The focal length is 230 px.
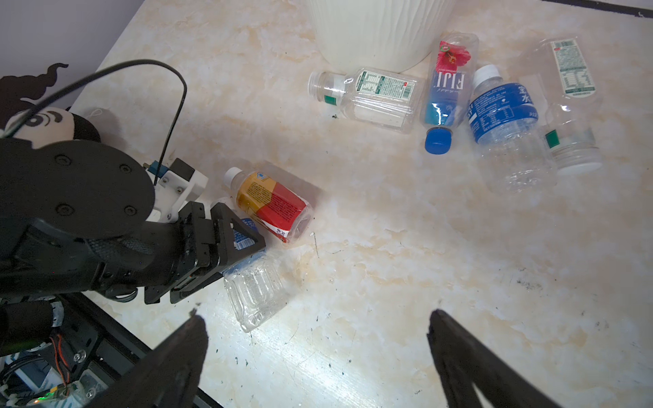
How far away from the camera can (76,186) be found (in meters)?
0.139

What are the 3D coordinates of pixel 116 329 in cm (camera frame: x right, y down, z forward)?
(-29.9, 19.1, 34.2)

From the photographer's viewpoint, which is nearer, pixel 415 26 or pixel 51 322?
pixel 415 26

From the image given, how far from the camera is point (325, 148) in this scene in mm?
362

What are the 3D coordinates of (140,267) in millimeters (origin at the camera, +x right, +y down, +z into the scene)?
(-140, 55, 182)

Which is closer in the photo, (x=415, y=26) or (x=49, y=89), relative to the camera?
(x=415, y=26)

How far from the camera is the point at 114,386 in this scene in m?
0.062

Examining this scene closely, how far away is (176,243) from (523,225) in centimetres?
40.4

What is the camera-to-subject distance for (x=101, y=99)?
1.537 ft

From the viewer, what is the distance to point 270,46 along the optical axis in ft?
1.417

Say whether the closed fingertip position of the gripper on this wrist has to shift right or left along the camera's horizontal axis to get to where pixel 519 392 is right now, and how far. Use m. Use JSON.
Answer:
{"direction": "right", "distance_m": 0.051}

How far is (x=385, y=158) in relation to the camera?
13.45 inches

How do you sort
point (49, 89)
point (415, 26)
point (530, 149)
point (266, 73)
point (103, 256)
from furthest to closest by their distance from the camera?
point (49, 89) → point (266, 73) → point (415, 26) → point (530, 149) → point (103, 256)

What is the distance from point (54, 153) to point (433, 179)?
37.2 cm

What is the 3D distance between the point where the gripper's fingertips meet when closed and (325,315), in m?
0.230

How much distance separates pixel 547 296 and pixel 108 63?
0.843 metres

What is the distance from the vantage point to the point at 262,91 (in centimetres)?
40.9

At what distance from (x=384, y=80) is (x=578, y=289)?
1.073 feet

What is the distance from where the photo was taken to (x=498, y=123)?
273 millimetres

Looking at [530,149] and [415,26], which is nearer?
[530,149]

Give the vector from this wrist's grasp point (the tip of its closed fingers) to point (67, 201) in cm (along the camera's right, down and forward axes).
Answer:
(-14.6, -4.6, 4.0)

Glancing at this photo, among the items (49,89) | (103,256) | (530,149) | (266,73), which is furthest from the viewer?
(49,89)

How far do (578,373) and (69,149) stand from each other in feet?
1.620

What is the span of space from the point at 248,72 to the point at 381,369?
18.98 inches

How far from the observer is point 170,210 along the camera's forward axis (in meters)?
0.257

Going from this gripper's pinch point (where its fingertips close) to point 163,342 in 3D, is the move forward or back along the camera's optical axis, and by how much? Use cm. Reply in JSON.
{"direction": "back", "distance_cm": 1.7}

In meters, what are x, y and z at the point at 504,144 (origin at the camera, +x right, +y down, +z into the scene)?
(0.220, -0.055, 0.269)
